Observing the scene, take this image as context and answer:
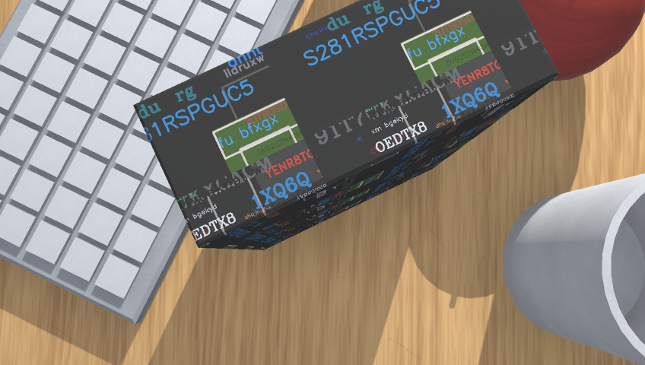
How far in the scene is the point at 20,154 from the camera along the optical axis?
304mm

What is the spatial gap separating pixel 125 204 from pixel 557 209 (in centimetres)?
20.2

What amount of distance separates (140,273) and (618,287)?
239mm

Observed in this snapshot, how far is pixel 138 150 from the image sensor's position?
304 mm

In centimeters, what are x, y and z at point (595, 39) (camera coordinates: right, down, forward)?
(11.7, -6.1, 26.3)

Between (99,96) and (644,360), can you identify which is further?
(99,96)

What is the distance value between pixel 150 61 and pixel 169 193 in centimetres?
6.7

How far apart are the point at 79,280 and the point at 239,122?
19.2 cm

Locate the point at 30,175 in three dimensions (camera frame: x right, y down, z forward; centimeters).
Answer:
(-14.4, -0.4, 30.3)

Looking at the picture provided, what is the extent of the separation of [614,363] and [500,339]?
2.31 inches

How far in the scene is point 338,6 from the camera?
0.331 meters

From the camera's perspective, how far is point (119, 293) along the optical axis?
296mm

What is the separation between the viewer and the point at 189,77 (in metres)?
0.311

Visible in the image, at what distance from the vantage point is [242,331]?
0.311 m

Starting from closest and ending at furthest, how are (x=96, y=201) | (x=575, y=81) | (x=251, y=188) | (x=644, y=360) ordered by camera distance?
1. (x=251, y=188)
2. (x=644, y=360)
3. (x=96, y=201)
4. (x=575, y=81)

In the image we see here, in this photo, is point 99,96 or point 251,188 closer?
point 251,188

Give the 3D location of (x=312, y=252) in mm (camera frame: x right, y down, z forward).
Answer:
(-5, 36, 316)

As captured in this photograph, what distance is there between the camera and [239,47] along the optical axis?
31.0 centimetres

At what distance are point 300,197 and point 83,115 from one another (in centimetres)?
20.0

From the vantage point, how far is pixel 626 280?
311 mm

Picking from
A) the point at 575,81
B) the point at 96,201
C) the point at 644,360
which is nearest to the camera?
the point at 644,360

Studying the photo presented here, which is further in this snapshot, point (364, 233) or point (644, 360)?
point (364, 233)

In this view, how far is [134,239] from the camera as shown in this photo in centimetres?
29.9
